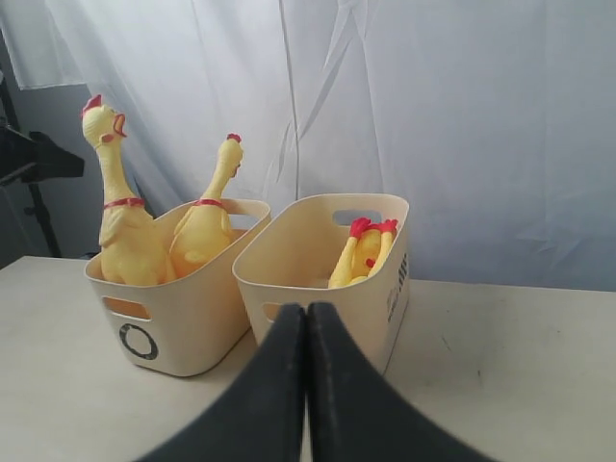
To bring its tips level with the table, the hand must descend 320 millimetres.
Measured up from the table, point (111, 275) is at 134 millimetres.
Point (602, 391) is 0 millimetres above the table.
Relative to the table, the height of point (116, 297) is 130 millimetres.
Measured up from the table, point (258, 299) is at 125 millimetres.
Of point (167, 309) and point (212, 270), point (212, 270) is higher.
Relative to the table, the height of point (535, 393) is 0 millimetres.
